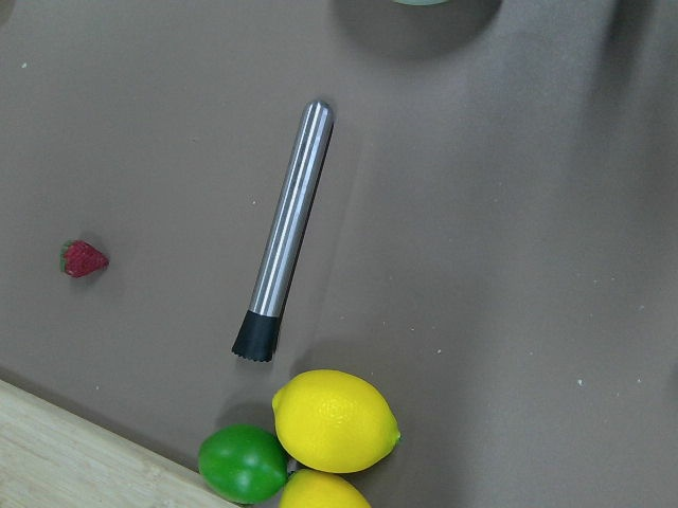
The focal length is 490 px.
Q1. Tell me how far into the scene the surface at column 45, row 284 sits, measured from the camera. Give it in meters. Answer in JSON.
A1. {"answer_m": 0.454}

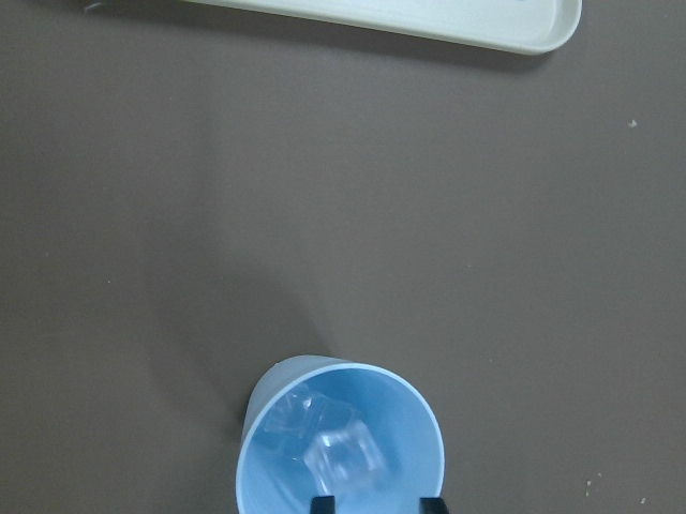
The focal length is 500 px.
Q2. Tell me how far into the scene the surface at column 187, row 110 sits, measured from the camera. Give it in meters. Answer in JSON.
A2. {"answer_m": 0.244}

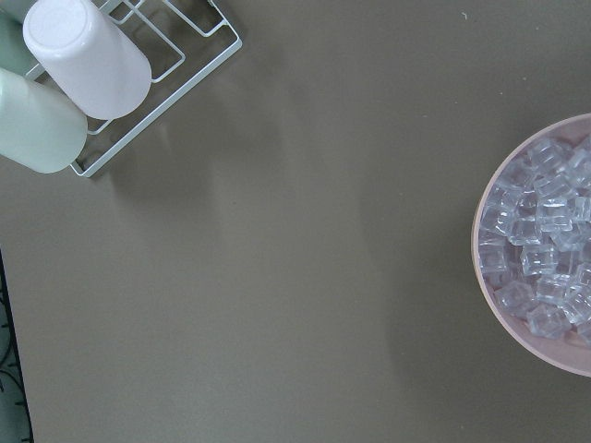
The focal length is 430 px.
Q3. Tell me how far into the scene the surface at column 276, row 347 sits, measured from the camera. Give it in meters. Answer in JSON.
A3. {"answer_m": 0.449}

